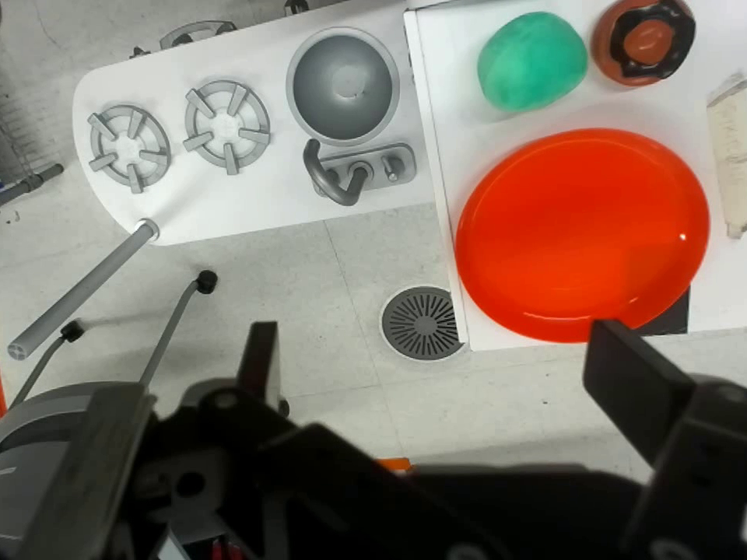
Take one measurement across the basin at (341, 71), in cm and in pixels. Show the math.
Actual size ≈ 16.0 cm
Opposite edges: (287, 86), (398, 86)
Apparent size = 398 - 287 = 111 px
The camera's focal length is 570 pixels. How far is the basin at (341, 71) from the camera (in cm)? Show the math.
Distance = focal length · actual size / apparent size = 570 · 16.0 / 111 = 82.2 cm
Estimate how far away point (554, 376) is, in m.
1.536
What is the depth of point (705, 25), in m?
0.382
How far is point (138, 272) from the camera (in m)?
1.604
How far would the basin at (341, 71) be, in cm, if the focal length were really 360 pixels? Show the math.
Distance = focal length · actual size / apparent size = 360 · 16.0 / 111 = 51.9 cm
